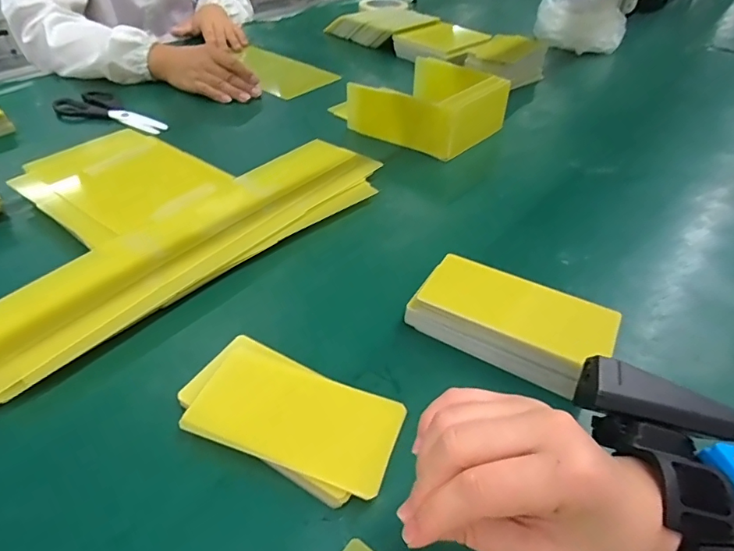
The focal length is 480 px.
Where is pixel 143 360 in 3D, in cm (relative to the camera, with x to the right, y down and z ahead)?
(-17.5, 6.7, 36.9)

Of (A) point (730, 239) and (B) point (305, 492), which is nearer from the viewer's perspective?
(B) point (305, 492)

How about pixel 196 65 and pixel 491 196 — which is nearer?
pixel 491 196

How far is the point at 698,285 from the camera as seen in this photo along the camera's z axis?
453 mm

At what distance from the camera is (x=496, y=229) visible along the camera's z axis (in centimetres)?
53.4

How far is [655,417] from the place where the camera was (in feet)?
0.82

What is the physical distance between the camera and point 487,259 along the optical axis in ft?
1.64

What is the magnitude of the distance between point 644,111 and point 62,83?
39.81 inches

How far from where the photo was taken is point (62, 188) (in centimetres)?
49.3

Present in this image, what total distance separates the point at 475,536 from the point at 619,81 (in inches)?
39.58

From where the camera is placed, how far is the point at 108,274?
15.71 inches

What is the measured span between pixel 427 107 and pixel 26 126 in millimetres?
573

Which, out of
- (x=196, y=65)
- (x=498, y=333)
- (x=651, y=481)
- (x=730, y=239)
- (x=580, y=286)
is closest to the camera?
(x=651, y=481)

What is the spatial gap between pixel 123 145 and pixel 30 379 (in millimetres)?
332

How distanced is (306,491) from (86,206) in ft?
1.20

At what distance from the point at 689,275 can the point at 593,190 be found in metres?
0.15

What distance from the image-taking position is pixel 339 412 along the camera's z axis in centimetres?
32.1

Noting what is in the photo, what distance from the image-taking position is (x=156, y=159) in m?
0.54

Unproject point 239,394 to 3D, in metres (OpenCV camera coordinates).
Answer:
(-0.088, 0.082, 0.328)

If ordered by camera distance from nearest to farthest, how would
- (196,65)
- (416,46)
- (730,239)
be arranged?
(730,239) < (196,65) < (416,46)

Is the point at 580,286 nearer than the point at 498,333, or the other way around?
the point at 498,333

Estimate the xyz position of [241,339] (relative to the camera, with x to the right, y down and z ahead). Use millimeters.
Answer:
(-98, 50, 368)

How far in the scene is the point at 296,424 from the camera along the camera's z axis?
0.31m
